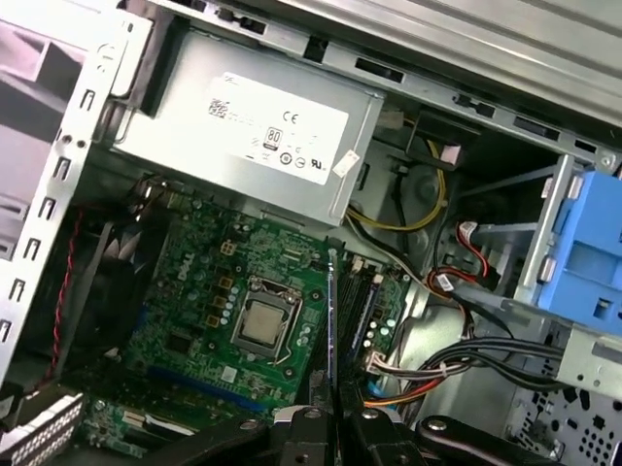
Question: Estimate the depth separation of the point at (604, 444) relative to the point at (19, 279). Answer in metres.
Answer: I'd say 0.09 m.

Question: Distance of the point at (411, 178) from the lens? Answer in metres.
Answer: That's 0.37 m.

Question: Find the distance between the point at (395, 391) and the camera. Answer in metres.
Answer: I'd estimate 0.34 m.

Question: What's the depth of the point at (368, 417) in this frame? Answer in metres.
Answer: Roughly 0.11 m.

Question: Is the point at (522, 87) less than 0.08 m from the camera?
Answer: No.

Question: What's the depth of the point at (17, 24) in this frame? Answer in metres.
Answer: Close to 0.36 m.

